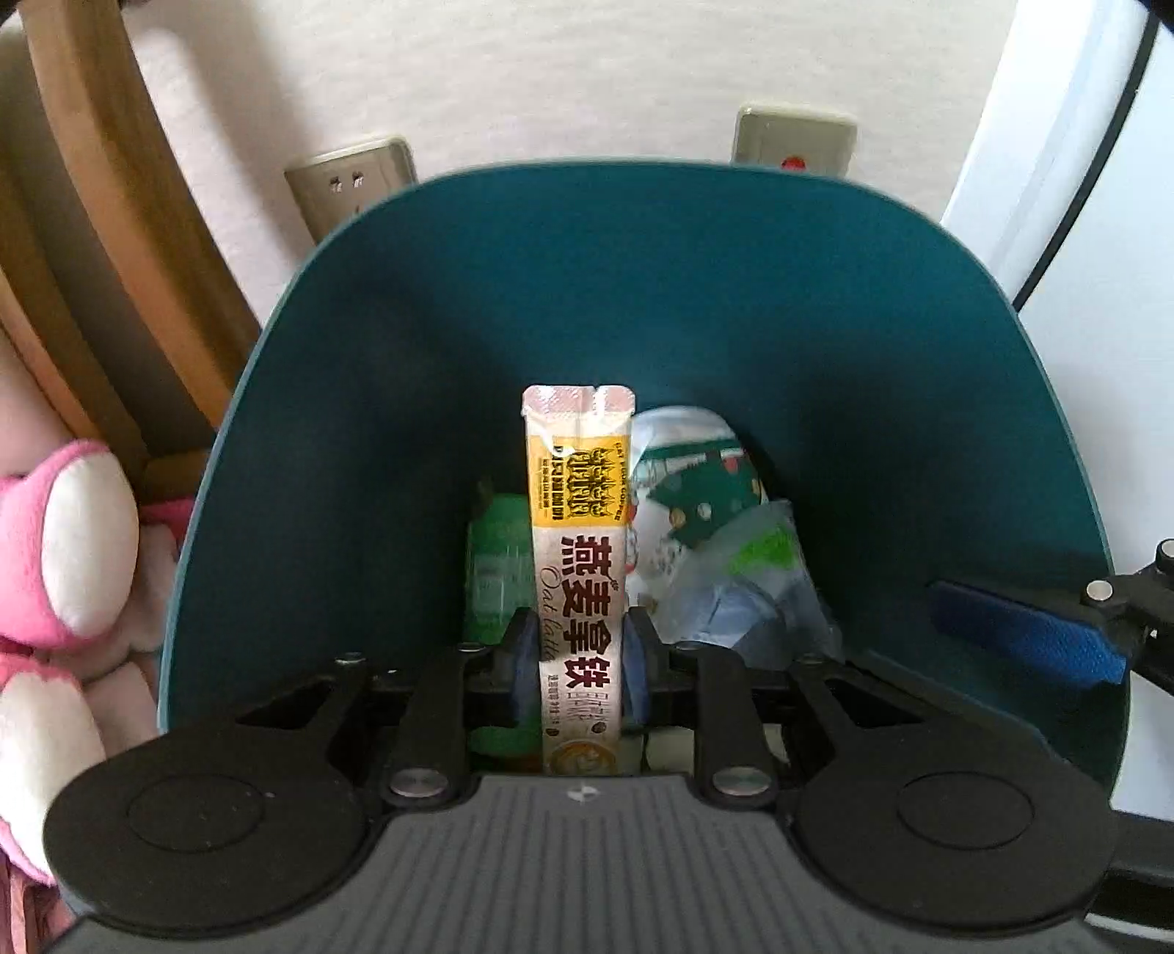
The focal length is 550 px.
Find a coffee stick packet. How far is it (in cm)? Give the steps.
Location: (580, 514)
Endpoints: (534, 580), (624, 580)
Apparent size = 624 - 534 = 90 px
Real size ≈ 2.0 cm
Depth = focal length * real size / apparent size = 550 * 2.0 / 90 = 12.2 cm
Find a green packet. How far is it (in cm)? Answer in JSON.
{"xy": [500, 558], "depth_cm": 24.6}
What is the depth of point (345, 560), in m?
0.17
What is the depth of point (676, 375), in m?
0.24
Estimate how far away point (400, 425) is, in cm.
19.8
